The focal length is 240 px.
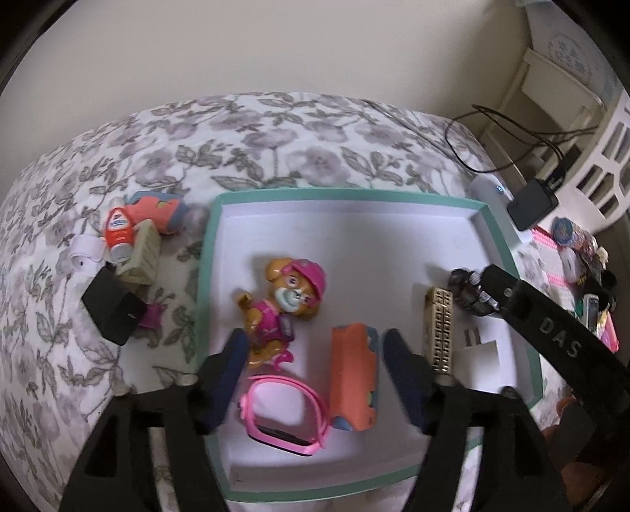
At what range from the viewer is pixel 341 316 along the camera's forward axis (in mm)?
183

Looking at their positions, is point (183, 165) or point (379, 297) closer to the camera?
point (379, 297)

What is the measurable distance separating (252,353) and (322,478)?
0.110m

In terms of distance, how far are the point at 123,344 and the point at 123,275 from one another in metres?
0.057

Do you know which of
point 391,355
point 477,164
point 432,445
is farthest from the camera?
point 477,164

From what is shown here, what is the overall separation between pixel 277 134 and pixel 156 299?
24.2 centimetres

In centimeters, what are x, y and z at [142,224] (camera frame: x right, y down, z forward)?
(-15.2, -4.1, 17.2)

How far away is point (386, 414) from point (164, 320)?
0.189m

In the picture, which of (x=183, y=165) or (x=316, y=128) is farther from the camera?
(x=316, y=128)

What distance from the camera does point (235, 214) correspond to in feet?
0.686

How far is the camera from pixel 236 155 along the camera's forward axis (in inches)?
9.88

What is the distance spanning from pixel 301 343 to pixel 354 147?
0.244 metres

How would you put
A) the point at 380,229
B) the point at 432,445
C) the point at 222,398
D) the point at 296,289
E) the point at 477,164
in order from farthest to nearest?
the point at 477,164 > the point at 380,229 > the point at 296,289 > the point at 222,398 > the point at 432,445

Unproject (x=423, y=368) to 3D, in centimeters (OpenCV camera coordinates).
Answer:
(4.1, 3.6, 7.9)

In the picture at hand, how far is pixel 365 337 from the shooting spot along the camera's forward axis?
0.148 metres

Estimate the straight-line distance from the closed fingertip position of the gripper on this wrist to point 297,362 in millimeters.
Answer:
48

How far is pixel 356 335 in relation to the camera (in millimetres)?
144

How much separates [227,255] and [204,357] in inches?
3.50

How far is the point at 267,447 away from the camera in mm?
135

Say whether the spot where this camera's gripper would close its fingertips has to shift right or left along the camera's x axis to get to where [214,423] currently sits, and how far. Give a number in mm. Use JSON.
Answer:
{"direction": "left", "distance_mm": 32}

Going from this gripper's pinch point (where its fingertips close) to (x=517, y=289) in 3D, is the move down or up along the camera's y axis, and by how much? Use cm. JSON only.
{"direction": "up", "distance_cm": 2.7}

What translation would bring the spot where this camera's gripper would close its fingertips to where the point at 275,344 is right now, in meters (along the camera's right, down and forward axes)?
(-0.024, 0.012, 0.017)

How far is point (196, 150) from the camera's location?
0.253 meters

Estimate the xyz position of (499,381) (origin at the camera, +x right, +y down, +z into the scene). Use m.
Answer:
(0.154, 0.092, 0.142)

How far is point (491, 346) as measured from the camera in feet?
0.504

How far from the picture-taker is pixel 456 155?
0.957ft

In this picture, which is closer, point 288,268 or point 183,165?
point 288,268
